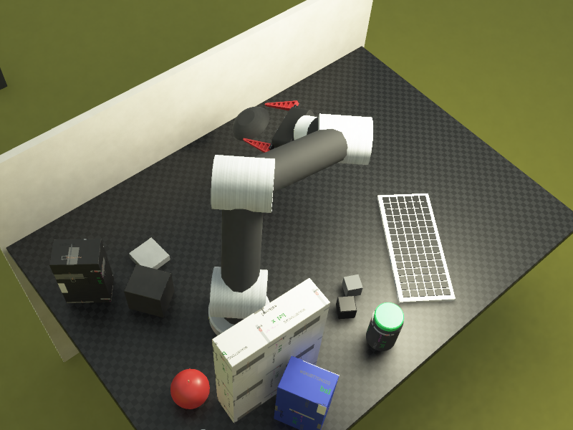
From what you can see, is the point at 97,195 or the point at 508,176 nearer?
the point at 97,195

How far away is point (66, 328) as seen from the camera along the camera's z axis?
4.762 ft

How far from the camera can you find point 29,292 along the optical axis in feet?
5.692

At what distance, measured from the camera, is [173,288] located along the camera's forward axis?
1504 mm

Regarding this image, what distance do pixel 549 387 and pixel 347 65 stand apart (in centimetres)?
119.7

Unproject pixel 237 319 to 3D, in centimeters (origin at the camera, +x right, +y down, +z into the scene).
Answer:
(-10.4, 22.2, 141.7)

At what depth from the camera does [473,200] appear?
1.711 metres

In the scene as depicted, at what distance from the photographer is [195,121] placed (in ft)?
5.657

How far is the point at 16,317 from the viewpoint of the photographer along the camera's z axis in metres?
2.177

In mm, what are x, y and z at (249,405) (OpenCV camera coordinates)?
(-73, 377, 1330)

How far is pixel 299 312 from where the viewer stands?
117.6 cm

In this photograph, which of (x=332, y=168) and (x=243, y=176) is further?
(x=332, y=168)

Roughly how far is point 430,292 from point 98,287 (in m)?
0.739

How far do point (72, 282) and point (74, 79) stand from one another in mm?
1621

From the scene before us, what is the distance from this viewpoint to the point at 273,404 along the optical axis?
1380 mm

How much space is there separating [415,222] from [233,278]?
530 millimetres

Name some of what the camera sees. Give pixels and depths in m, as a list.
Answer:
- box (150, 254): 1.545 m
- bowl (250, 123): 1.594 m
- jar (384, 327): 1.370 m

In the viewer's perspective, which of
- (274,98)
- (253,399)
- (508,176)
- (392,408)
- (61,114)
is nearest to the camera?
(253,399)
